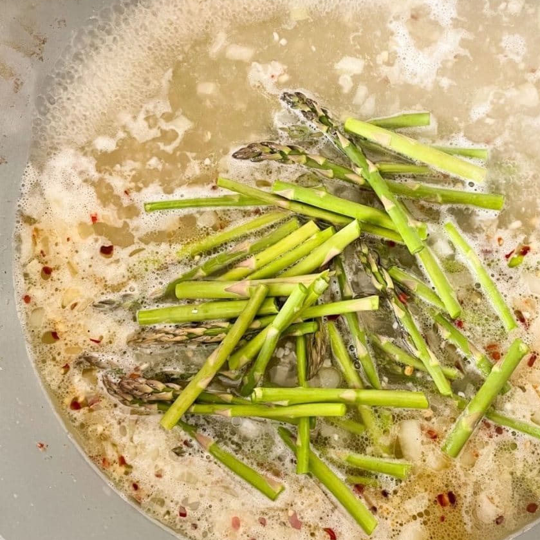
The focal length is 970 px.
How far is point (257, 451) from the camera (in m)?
0.383
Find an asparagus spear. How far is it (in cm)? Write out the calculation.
Location: (211, 332)
Edges: (129, 339), (318, 325)
Apparent size = sqrt((318 - 129)^2 + (339 - 325)^2) = 190 px
Actual size: about 7.2 cm
Distance from the camera = focal length * actual size / apparent size = 970 * 7.2 / 190 = 36.8 cm
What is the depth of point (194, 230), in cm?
39.1
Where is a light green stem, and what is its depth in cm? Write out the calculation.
Location: (214, 360)
Edges: (165, 428), (267, 288)
Apparent size = sqrt((267 - 165)^2 + (428 - 288)^2) = 173 px
Actual size: about 6.4 cm
Distance from the camera = focal length * actual size / apparent size = 970 * 6.4 / 173 = 35.9 cm
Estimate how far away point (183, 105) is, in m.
0.398
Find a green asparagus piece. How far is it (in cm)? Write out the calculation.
Location: (304, 209)
Edges: (217, 181), (401, 239)
Apparent size = sqrt((401 - 217)^2 + (239 - 181)^2) = 193 px
Actual size: about 7.4 cm
Distance from the camera = focal length * actual size / apparent size = 970 * 7.4 / 193 = 37.2 cm
